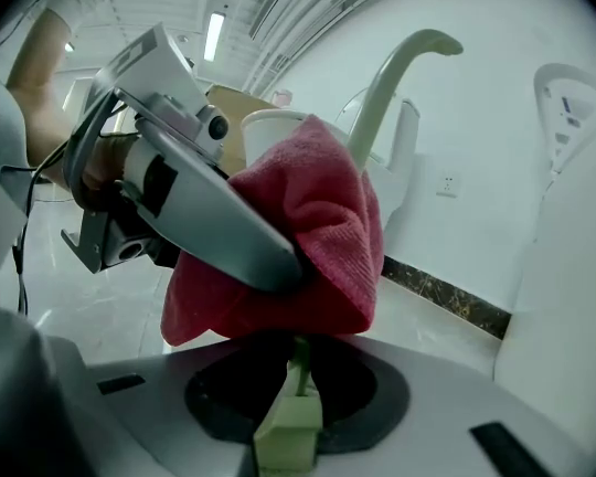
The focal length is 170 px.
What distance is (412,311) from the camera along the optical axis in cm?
41.7

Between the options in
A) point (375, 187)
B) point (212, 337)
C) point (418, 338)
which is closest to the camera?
point (212, 337)

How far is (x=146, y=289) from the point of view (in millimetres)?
240

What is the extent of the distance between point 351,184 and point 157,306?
322 millimetres

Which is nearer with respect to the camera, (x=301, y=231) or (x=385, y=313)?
(x=301, y=231)

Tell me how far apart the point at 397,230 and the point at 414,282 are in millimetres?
238

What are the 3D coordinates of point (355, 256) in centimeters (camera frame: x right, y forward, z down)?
(2.5, 7.0, 0.8)

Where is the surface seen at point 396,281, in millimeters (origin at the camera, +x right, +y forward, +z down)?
(438, 659, 185)

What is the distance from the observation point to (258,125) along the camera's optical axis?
1.183 feet

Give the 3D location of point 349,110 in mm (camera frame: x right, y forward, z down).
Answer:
(238, 662, -601)

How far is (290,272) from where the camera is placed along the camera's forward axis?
8.1cm

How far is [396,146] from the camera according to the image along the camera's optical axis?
0.475m

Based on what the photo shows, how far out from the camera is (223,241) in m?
0.072

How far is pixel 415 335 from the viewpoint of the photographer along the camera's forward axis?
0.304 m

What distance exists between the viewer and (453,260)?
47.5 centimetres

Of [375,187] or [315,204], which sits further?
[375,187]

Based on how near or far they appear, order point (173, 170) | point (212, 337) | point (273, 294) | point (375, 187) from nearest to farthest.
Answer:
point (173, 170), point (273, 294), point (212, 337), point (375, 187)

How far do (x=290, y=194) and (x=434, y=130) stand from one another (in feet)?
2.902

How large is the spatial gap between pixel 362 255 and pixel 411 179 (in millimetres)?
791

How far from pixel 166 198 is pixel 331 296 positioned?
0.091 metres

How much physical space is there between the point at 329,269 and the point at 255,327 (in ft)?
0.205

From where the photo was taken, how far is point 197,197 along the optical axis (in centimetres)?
6.5

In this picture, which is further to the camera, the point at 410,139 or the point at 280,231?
the point at 410,139
